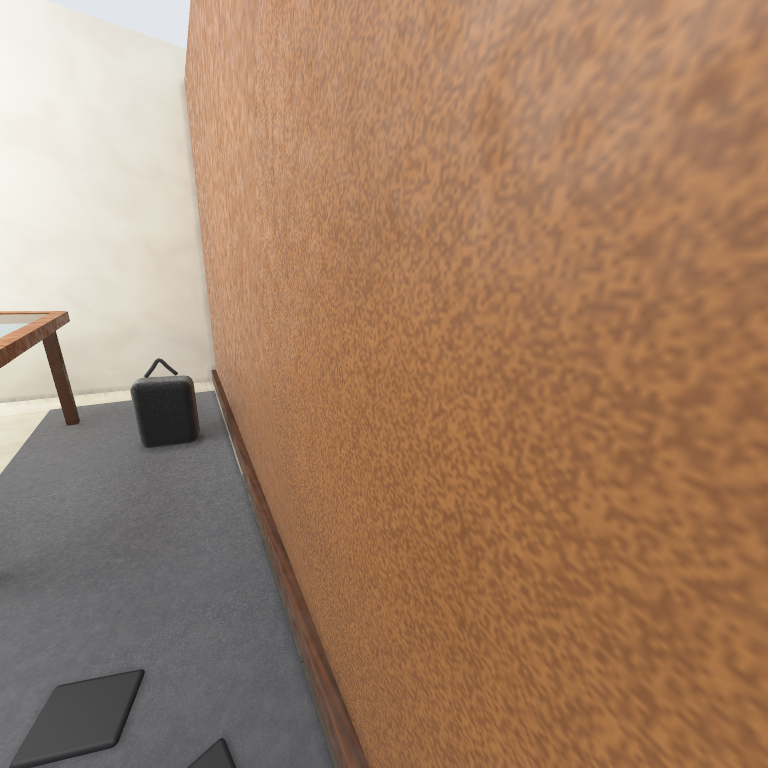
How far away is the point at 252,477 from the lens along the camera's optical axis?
5.470 ft

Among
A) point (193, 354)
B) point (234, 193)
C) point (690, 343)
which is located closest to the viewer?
point (690, 343)

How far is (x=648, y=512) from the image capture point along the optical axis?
208 mm

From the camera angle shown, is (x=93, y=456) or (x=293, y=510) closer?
(x=293, y=510)

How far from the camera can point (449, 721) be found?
432 millimetres

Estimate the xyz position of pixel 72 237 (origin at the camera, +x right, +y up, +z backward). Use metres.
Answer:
(-2.310, 1.086, -2.417)

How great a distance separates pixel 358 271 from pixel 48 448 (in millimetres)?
2535

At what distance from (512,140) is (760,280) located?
192mm

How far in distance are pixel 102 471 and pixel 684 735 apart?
7.797 ft

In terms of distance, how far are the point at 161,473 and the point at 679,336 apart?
7.281ft

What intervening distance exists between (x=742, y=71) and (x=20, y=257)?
3.578 metres

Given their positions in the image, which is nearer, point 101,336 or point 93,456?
point 93,456

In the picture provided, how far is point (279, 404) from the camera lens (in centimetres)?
105.4

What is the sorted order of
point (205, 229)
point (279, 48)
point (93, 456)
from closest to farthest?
point (279, 48) → point (93, 456) → point (205, 229)

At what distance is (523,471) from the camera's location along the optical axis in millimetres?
286

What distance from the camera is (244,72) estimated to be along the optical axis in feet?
3.049

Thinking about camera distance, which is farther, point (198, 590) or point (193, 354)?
point (193, 354)

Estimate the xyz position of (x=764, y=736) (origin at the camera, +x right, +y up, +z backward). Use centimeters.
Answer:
(20.4, -18.9, -17.5)

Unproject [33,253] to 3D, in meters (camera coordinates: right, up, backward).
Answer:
(-2.518, 0.937, -2.341)

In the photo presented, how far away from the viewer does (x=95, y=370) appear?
2736 mm

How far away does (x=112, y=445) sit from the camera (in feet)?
6.705

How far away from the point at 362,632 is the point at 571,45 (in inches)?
34.39

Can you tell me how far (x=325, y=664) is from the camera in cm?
91.1
